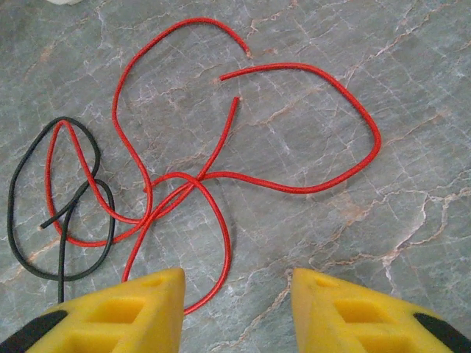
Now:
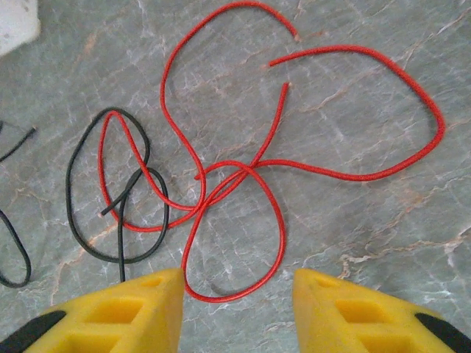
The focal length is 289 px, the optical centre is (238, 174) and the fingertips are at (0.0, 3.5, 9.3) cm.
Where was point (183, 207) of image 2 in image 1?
[130, 220]
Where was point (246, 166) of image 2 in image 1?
[194, 178]
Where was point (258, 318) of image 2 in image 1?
[202, 338]
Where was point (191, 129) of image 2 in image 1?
[143, 140]
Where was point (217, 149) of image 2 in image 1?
[168, 161]
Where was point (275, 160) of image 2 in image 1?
[223, 173]
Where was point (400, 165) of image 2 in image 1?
[342, 177]
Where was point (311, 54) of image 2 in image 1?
[261, 70]
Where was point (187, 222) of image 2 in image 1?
[133, 236]
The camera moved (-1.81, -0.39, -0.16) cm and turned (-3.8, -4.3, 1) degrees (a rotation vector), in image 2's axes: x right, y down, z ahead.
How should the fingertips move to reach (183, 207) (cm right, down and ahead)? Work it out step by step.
In image 1: (130, 220)
Lens distortion: small
Corrected for the turn = (130, 220) rotated by (3.8, 4.3, -1) degrees = (155, 201)
Shift in x = 155 − 183 = -28 px
Pixels from centre = 155 − 238 = -83 px
Depth = (focal length × move right − pixels from centre × move ahead) / shift = (289 × (-1.81) − (-83) × (-0.16)) / (-28) = (-523.09 − 13.28) / (-28) = -536.37 / (-28) = 19.2 cm
Right of the camera = (x − centre x) × depth / focal length = (183 − 238) × 19.2 / 289 = -3.7 cm
Down from the camera = (y − centre y) × depth / focal length = (207 − 174) × 19.2 / 289 = 2.2 cm
Offset = (right, down, depth) − fingertips = (-3.7, 2.2, 19.2) − (0.0, 3.5, 9.3) = (-3.7, -1.3, 9.9) cm
Between the fingers? no
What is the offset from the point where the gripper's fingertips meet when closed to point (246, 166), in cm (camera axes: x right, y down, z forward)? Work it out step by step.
In image 1: (194, 178)
Lens distortion: small
Corrected for the turn = (194, 178) rotated by (3.8, 4.3, -1) degrees = (216, 159)
Shift in x = 216 − 246 = -30 px
Pixels from centre = 216 − 238 = -22 px
Depth = (focal length × move right − pixels from centre × move ahead) / shift = (289 × (-1.81) − (-22) × (-0.16)) / (-30) = (-523.09 − 3.52) / (-30) = -526.61 / (-30) = 17.6 cm
Right of the camera = (x − centre x) × depth / focal length = (246 − 238) × 17.6 / 289 = 0.5 cm
Down from the camera = (y − centre y) × depth / focal length = (166 − 174) × 17.6 / 289 = -0.5 cm
Offset = (right, down, depth) − fingertips = (0.5, -0.5, 17.6) − (0.0, 3.5, 9.3) = (0.5, -4.0, 8.3) cm
Between the fingers? no
